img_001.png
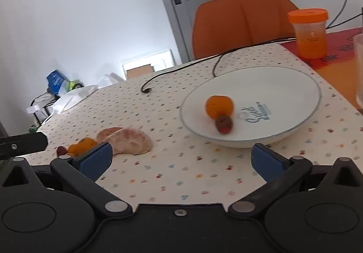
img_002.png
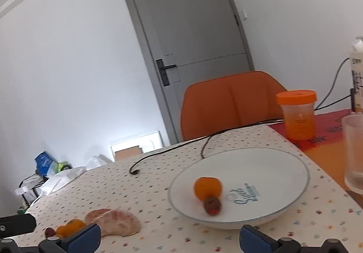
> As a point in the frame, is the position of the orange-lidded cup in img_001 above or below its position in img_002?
Above.
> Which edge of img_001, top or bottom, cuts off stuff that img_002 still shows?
Top.
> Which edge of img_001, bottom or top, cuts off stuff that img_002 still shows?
Top.
